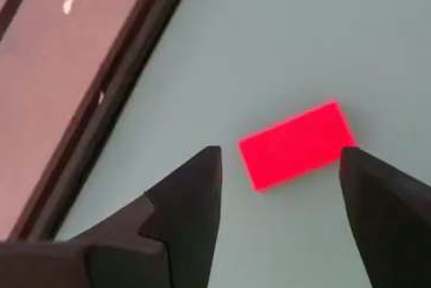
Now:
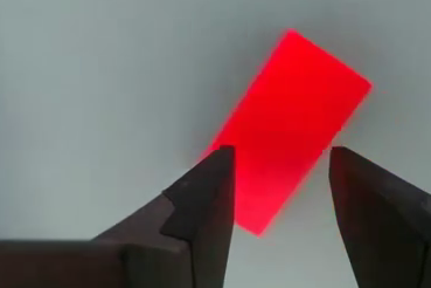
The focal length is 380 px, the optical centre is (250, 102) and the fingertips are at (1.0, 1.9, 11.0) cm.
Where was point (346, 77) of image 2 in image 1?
[344, 126]
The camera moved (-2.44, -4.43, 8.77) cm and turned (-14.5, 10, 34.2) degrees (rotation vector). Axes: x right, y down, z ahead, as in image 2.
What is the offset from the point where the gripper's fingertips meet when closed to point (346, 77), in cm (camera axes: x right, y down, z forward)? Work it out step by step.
In image 1: (344, 126)
Lens distortion: small
Without the rotation = (344, 126) rotated by (14.5, -10, -34.2) degrees = (250, -3)
Parallax in x = 250 - 346 = -96 px
Pixels from centre = 250 - 250 = 0 px
Depth = (focal length * move right - pixels from centre * move ahead) / parallax = (380 * (-2.44) - 0 * 8.77) / (-96) = (-927.2 - 0) / (-96) = -927.2 / (-96) = 9.7 cm
Right of the camera = (x - centre x) * depth / focal length = (346 - 250) * 9.7 / 380 = 2.5 cm
Down from the camera = (y - centre y) * depth / focal length = (77 - 102) * 9.7 / 380 = -0.6 cm
From the fingertips = (right, down, depth) - fingertips = (2.5, -0.6, 9.7) - (1.0, 1.9, 11.0) = (1.5, -2.5, -1.3) cm
Between the fingers? no
